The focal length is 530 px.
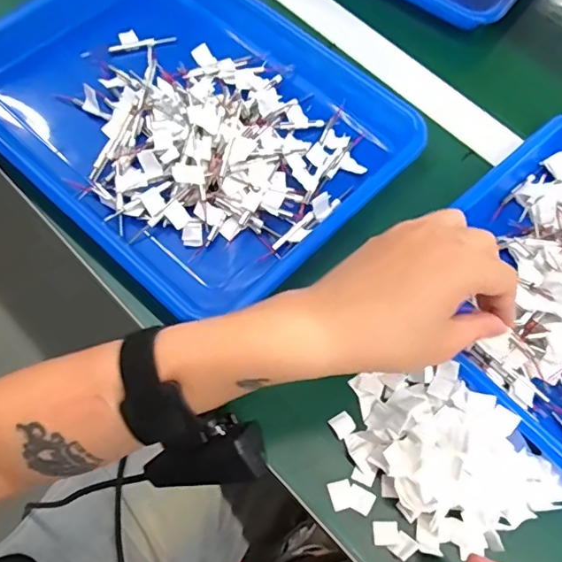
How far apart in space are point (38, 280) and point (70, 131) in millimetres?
1050

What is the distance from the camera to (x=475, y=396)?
1.063 ft

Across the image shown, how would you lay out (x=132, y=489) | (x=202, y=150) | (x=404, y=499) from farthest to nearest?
(x=132, y=489) > (x=202, y=150) > (x=404, y=499)

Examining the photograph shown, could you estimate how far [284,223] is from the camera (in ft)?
1.326

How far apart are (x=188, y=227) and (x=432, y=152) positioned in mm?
209

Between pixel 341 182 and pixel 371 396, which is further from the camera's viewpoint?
pixel 341 182

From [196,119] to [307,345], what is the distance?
225 mm

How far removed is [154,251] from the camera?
39.6 centimetres

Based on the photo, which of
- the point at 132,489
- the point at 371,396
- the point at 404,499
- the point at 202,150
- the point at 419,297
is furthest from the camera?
the point at 132,489

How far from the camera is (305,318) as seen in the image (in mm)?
262

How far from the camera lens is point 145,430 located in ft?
0.905

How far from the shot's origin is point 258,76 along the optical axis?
45.6cm

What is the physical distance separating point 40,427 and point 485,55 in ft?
2.143

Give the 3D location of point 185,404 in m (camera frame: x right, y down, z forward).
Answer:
(-0.050, 0.065, 0.274)

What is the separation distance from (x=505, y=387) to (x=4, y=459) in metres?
0.309

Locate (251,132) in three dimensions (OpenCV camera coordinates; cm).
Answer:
(-2.2, -11.2, 41.2)

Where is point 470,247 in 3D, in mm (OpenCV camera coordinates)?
(97, -17, 271)

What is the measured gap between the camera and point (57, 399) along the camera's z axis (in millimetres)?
276

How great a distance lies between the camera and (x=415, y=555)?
0.989 feet

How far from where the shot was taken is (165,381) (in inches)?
10.69

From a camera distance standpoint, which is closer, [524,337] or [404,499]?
[404,499]

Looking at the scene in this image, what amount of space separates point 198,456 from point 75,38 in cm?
39.8

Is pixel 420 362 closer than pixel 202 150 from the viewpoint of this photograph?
Yes
